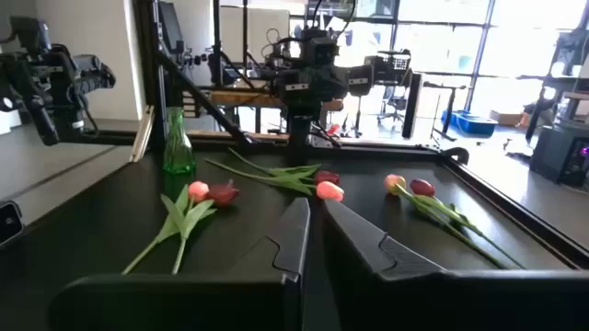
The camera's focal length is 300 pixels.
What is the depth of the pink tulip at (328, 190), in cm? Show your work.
True span ≈ 4.4 cm
Edges: (316, 188), (343, 193)
Span in pixels = sqrt((343 - 316)^2 + (193 - 188)^2) = 27 px
Depth = focal length * true span / span in pixels = 300 * 4.4 / 27 = 48.9 cm
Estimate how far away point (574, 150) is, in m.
2.711
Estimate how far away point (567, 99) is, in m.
3.081
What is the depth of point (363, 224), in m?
0.081
